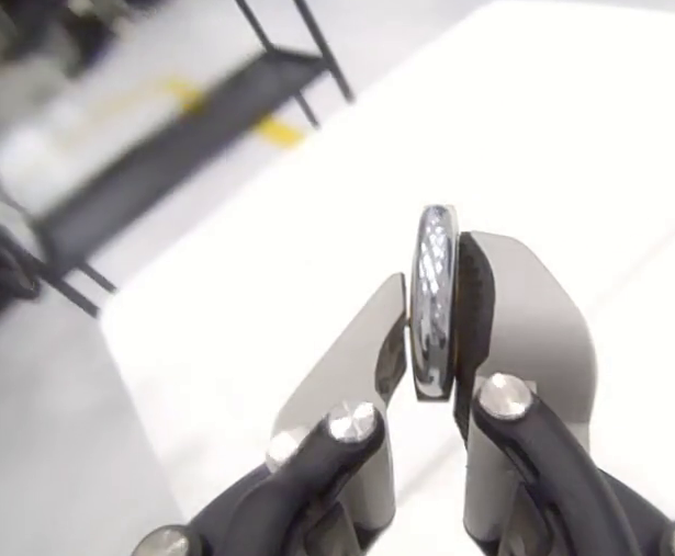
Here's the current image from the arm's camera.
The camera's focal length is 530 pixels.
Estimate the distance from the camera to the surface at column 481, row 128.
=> Its depth is about 1.6 ft.
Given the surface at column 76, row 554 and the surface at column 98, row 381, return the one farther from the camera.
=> That's the surface at column 98, row 381.
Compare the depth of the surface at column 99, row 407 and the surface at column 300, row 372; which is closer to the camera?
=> The surface at column 300, row 372 is closest.
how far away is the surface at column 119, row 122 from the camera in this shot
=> About 9.0 ft from the camera.
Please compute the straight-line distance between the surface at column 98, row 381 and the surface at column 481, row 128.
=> About 4.2 ft, straight-line.
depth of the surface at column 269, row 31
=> That's 9.2 ft.
